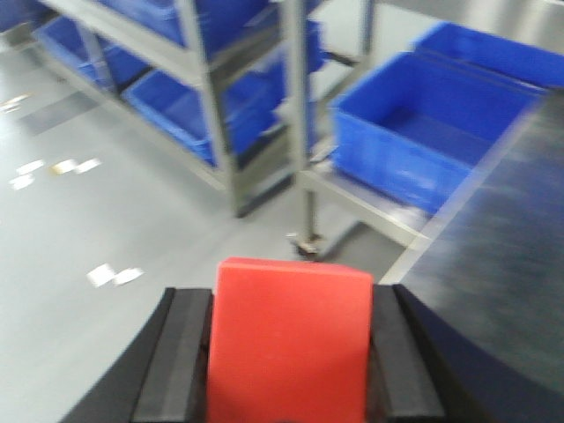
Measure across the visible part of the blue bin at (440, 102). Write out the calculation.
Actual size ~ 31.7 cm
Endpoints: (395, 57), (487, 150)
Apparent size = sqrt((487 - 395)**2 + (150 - 57)**2) = 131 px
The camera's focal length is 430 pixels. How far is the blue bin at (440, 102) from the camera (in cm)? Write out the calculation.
Distance = focal length * actual size / apparent size = 430 * 31.7 / 131 = 104.1 cm
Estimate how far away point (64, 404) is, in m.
1.053
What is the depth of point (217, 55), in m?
1.058
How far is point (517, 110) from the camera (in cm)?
98.1
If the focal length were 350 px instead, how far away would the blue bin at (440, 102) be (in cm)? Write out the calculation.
Distance = focal length * actual size / apparent size = 350 * 31.7 / 131 = 84.7 cm
